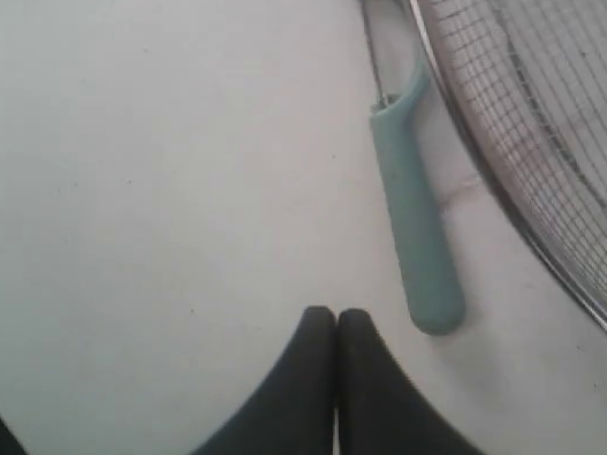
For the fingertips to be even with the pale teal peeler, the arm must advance 0.105 m.
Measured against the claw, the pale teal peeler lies right.
